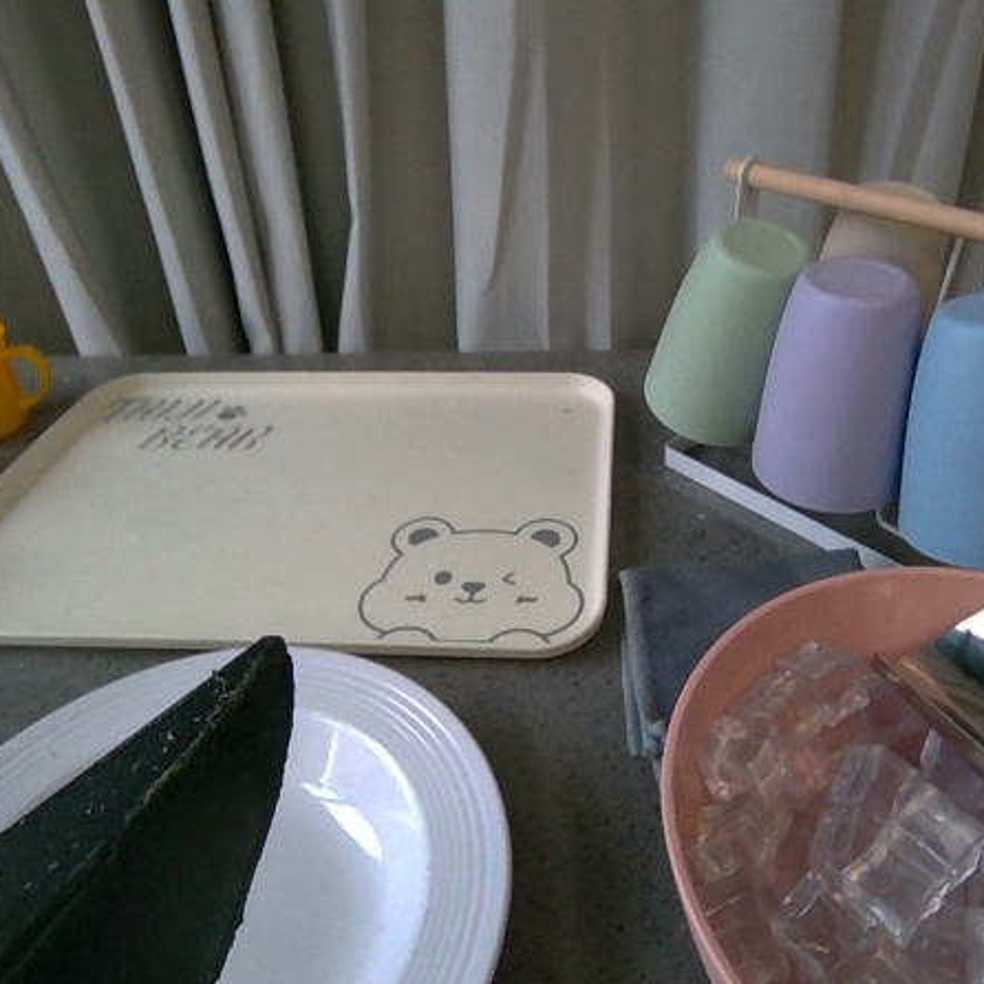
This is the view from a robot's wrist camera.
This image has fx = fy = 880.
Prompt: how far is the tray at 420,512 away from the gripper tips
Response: 16.9 inches

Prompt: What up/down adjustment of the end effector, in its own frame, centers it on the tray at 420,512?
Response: 8.3 inches down

